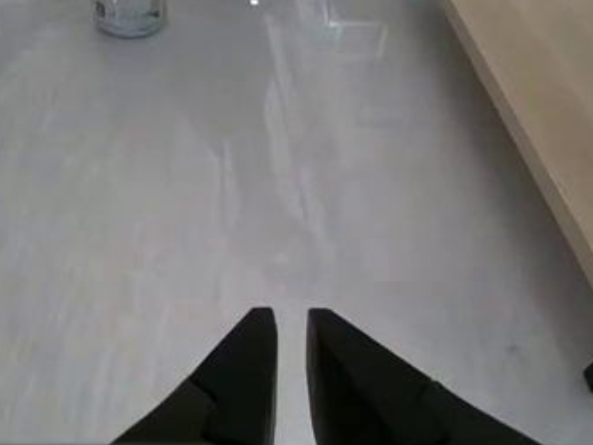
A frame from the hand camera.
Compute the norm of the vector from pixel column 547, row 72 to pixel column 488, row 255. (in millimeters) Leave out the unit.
129
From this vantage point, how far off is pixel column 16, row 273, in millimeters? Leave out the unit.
290
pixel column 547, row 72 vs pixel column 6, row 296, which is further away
pixel column 547, row 72
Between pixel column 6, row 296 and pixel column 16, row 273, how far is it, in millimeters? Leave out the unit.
15
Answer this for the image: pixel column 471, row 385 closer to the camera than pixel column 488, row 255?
yep
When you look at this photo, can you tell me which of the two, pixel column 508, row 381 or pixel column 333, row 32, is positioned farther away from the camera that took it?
pixel column 333, row 32
